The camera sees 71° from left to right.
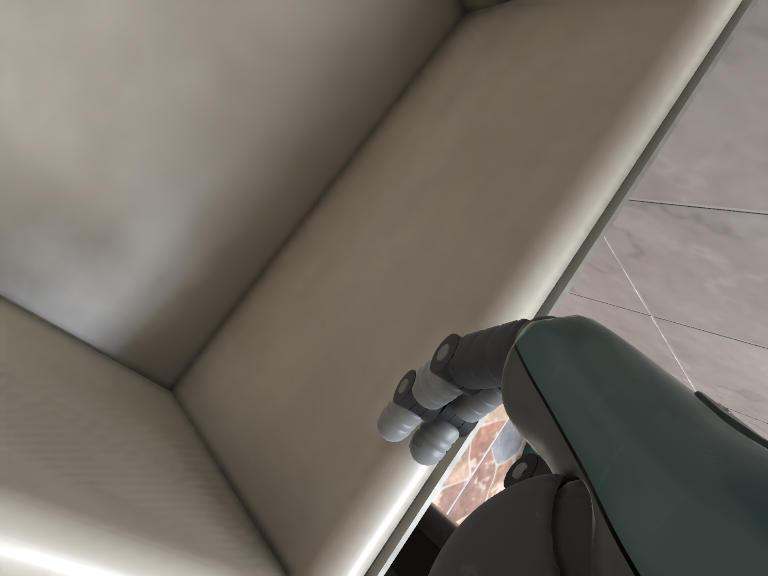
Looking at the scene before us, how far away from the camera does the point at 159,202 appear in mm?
410

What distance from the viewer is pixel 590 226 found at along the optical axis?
11.56 inches

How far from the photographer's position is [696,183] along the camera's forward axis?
1.913 feet

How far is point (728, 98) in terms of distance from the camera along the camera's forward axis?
1.543ft

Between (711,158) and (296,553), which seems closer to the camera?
(296,553)

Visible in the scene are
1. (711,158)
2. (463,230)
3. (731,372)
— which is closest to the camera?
(463,230)

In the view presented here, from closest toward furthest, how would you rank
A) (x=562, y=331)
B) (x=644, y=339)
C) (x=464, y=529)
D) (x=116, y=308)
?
(x=464, y=529) → (x=562, y=331) → (x=116, y=308) → (x=644, y=339)

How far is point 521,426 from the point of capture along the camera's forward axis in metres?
0.120

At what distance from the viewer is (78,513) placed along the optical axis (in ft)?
0.621

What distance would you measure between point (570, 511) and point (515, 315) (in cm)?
19.3

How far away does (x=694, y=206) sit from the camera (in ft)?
2.027

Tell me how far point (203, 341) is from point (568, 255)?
0.306 meters

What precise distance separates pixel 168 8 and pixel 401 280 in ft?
0.846

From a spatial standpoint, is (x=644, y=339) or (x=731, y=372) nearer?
(x=731, y=372)

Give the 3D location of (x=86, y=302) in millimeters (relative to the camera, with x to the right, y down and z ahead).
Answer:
(-219, 11, 398)

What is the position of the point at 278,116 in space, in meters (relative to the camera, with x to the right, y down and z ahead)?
(-0.087, -0.142, 0.446)

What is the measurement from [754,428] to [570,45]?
100.7 centimetres

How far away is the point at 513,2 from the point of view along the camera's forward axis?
0.475m

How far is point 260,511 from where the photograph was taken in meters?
0.298

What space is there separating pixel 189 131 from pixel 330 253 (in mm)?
141

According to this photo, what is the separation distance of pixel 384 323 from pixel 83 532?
0.185 metres

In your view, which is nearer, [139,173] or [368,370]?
[368,370]

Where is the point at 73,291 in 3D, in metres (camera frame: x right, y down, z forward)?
(-0.225, 0.003, 0.391)
